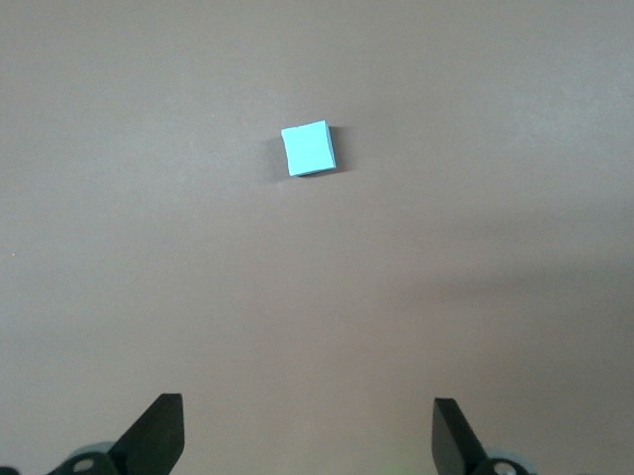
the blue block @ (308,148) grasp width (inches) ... 2.3
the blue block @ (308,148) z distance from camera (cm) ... 54.0
